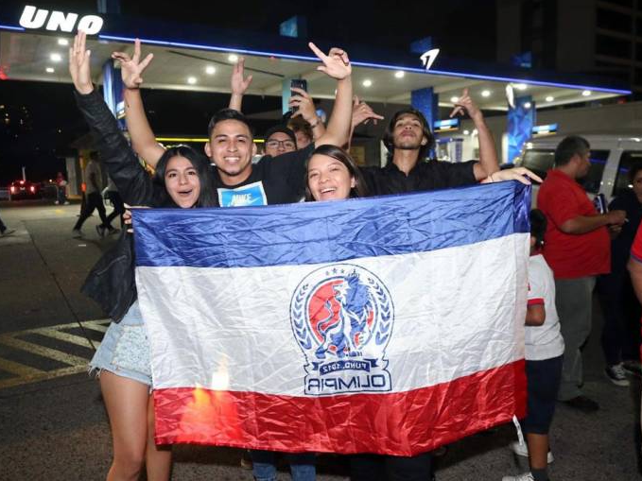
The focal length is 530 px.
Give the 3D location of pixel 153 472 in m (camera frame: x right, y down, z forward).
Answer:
(-0.86, 1.19, 2.71)

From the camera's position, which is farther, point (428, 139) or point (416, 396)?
point (428, 139)

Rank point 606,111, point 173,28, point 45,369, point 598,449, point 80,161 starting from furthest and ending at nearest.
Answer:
point 80,161 → point 606,111 → point 173,28 → point 45,369 → point 598,449

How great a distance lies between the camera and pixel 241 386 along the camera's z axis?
228 cm

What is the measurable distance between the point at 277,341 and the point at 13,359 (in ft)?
13.8

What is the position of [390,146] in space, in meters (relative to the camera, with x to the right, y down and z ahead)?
(0.50, -0.68, 3.83)

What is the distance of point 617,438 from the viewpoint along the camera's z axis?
12.1ft

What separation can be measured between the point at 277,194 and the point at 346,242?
2.59 ft

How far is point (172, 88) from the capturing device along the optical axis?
18.3m

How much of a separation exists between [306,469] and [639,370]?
3.59 meters

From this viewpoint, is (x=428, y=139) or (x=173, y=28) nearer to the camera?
(x=428, y=139)

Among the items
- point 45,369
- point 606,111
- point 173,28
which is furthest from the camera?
point 606,111

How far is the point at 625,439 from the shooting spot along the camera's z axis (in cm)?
367

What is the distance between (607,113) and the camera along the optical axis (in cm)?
2484

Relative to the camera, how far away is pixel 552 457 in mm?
3406

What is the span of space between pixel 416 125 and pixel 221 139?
153cm

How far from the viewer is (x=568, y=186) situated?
4067mm

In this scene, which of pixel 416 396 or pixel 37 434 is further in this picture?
pixel 37 434

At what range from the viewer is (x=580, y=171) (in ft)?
13.9

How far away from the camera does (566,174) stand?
4.24m

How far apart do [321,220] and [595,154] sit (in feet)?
19.1

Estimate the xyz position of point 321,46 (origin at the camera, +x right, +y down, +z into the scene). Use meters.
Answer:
(0.02, -5.11, 14.05)

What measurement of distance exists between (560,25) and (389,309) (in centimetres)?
8219
